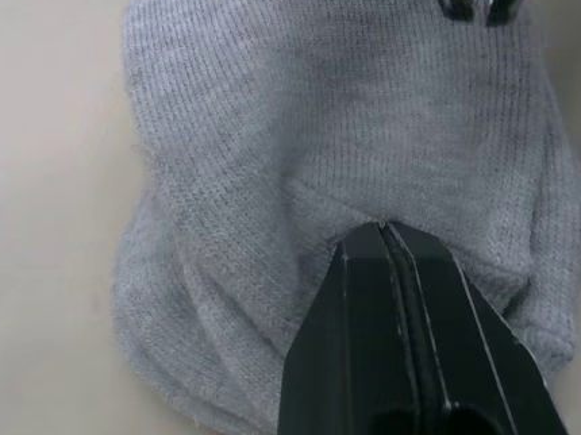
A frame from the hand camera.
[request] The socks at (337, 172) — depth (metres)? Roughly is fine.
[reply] 0.10 m
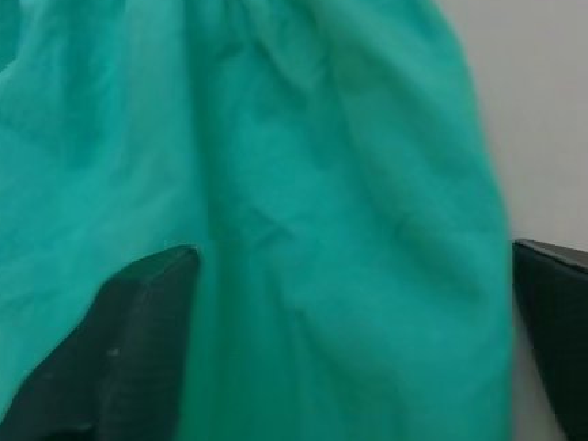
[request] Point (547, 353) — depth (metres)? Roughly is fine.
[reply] 0.08 m
